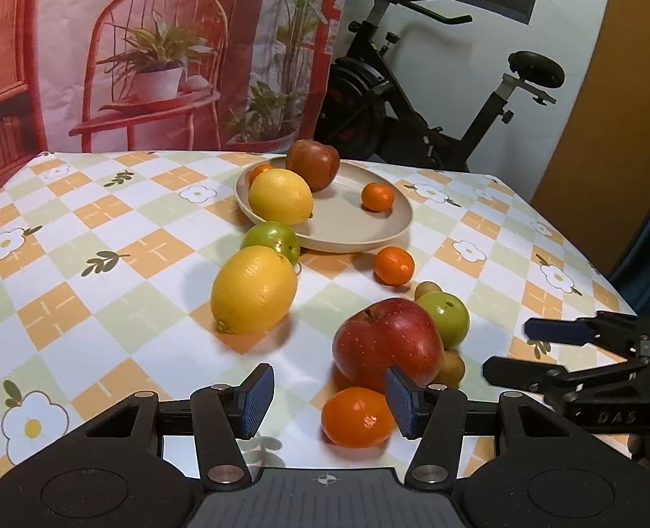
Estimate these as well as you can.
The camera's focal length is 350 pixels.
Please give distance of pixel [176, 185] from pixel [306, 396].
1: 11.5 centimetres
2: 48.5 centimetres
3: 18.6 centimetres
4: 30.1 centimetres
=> 4
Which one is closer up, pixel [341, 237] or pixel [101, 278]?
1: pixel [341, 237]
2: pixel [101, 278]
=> 2
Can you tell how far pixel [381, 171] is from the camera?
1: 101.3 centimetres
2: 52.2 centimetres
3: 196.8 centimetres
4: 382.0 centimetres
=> 2
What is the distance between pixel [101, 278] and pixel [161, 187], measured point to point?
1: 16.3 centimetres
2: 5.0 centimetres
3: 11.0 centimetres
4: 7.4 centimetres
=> 1
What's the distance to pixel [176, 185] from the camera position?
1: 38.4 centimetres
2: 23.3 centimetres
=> 1
